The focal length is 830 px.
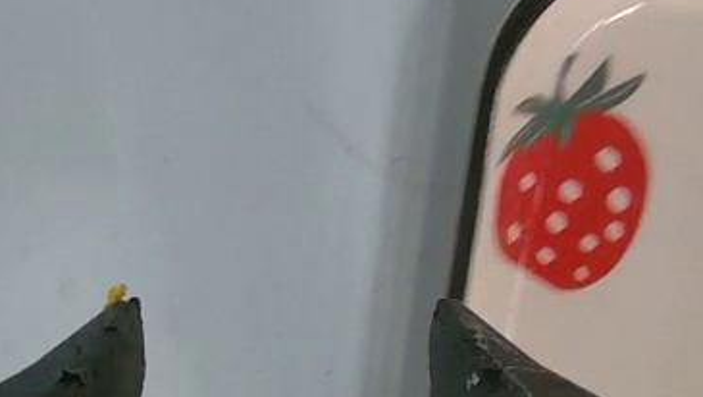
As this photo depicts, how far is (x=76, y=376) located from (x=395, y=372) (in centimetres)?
15.7

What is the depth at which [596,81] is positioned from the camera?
0.714 ft

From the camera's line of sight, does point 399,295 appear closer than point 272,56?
No

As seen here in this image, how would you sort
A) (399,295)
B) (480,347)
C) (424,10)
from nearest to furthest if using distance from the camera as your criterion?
1. (480,347)
2. (424,10)
3. (399,295)

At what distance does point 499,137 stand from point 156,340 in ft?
0.374

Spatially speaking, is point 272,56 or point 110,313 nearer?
point 110,313

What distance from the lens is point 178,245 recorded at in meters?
0.230

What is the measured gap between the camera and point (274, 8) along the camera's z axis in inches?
8.23

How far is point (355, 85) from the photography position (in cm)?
21.7

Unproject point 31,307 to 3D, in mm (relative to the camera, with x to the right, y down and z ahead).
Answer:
(-93, 32, 235)

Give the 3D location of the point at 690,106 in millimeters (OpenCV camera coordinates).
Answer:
(87, -24, 222)

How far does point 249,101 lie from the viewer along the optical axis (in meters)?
0.217

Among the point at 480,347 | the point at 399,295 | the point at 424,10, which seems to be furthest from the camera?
the point at 399,295

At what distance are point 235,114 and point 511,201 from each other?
0.250 feet

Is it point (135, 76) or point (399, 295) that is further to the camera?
point (399, 295)

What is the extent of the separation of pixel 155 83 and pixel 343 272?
0.074m

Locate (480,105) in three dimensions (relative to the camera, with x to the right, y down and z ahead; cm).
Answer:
(3.1, -2.3, 20.5)

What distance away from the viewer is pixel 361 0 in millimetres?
210

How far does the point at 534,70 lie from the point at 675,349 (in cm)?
9.7

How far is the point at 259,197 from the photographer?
0.227 meters

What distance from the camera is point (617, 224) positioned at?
9.15 inches

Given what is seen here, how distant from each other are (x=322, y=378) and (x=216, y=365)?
3.2 cm

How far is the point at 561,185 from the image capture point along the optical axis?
22.7 centimetres
